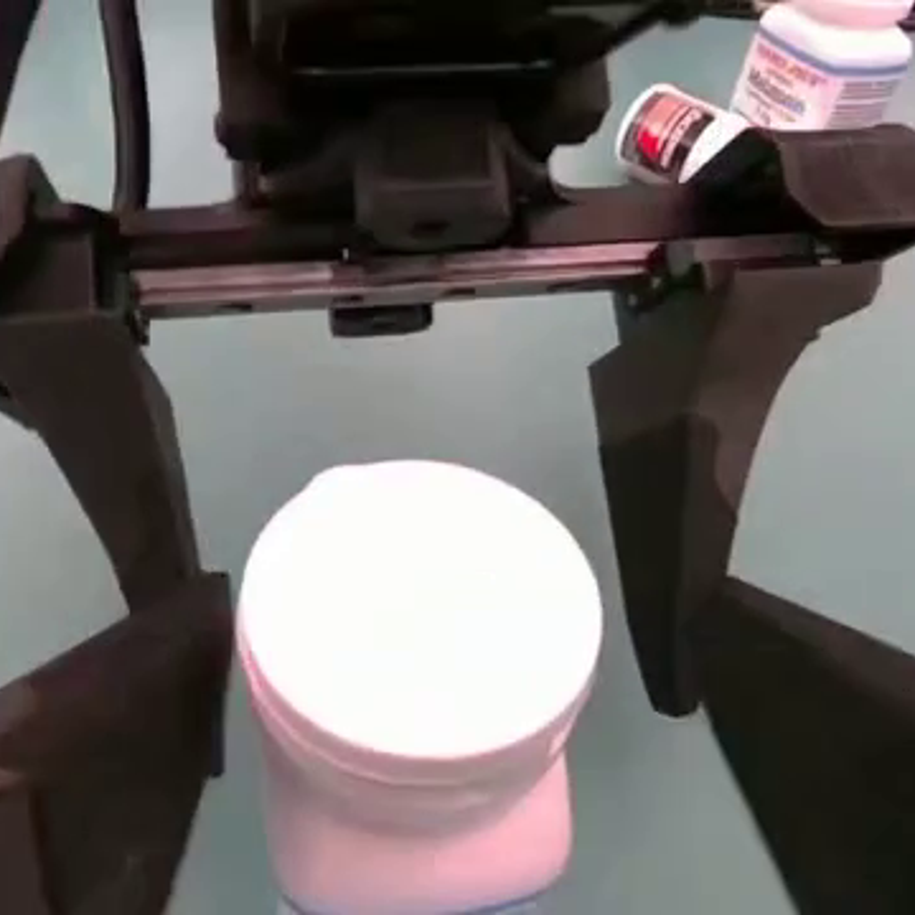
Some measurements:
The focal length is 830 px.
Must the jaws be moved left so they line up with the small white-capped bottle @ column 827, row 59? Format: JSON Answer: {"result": false}
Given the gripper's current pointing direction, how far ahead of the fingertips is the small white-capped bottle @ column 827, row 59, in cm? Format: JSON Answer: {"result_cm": 21.8}
